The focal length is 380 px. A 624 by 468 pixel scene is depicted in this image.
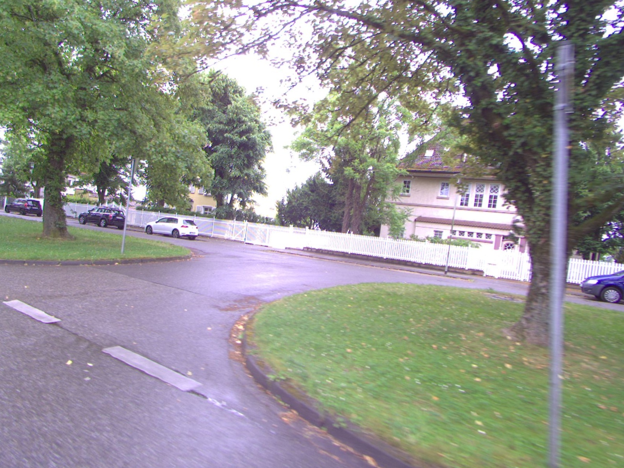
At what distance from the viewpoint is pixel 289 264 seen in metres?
15.5

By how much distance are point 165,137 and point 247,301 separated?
757 centimetres

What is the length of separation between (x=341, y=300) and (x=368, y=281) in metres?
4.93

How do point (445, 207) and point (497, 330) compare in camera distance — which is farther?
point (445, 207)

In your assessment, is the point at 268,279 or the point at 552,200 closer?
the point at 552,200

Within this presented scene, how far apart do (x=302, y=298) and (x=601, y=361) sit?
4.96 meters

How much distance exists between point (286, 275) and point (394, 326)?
5.96m

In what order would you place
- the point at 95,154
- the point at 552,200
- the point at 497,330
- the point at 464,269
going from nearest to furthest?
1. the point at 552,200
2. the point at 497,330
3. the point at 95,154
4. the point at 464,269

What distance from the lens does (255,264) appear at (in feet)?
46.9

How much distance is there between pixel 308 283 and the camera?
1116cm

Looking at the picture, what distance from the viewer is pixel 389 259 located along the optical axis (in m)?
24.4

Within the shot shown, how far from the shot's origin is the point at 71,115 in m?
10.3

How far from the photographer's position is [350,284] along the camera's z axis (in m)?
12.1

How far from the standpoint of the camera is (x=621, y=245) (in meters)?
19.7

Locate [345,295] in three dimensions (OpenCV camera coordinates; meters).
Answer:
(0.78, 1.38, 8.95)

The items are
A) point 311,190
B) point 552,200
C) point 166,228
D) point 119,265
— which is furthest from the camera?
point 311,190

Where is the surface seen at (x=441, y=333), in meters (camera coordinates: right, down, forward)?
(2.17, 1.61, 6.56)

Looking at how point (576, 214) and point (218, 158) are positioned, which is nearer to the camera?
point (576, 214)

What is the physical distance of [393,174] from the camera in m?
26.4

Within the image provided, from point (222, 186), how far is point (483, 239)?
20194 millimetres

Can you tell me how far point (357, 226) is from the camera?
26.9 metres

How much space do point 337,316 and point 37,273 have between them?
6970 mm

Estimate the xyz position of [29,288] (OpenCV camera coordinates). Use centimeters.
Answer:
(-532, 98, 695)
